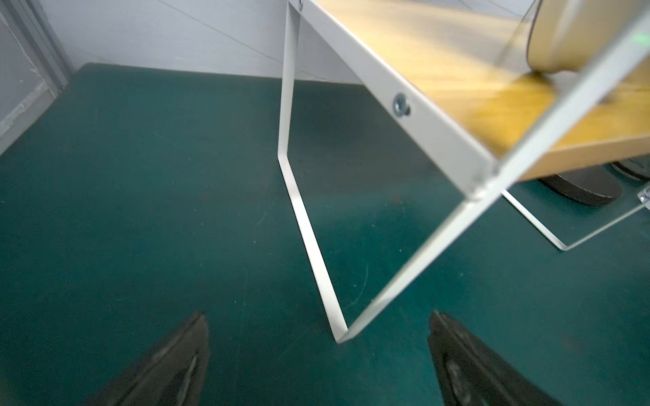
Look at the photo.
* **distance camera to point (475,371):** 64 mm
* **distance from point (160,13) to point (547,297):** 573 mm
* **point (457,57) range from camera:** 104 mm
